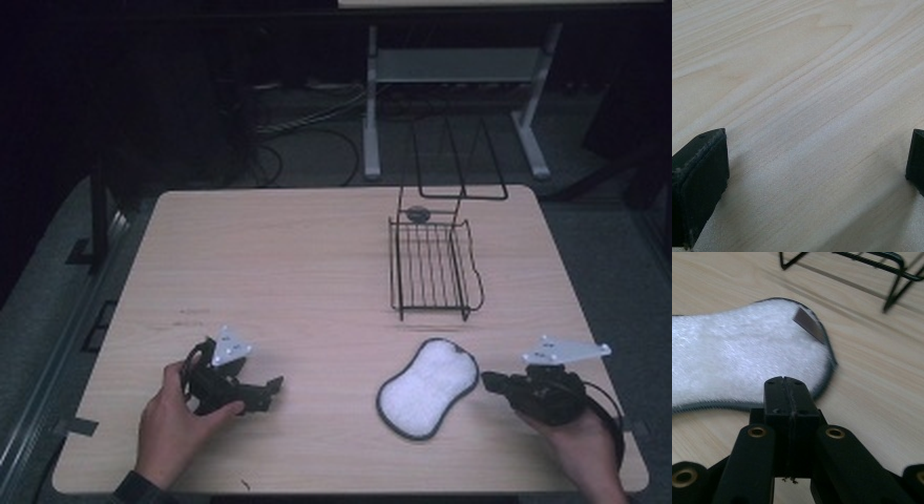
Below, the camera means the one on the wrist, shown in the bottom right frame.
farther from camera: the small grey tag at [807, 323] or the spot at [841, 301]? The spot at [841, 301] is further away.
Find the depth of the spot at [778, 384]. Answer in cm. That's 9.8 cm.
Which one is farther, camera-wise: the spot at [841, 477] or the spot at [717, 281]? Looks like the spot at [717, 281].
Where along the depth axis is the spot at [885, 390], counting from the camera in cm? It's roughly 15.8 cm from the lens.
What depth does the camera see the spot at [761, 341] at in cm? 16.6 cm from the camera.
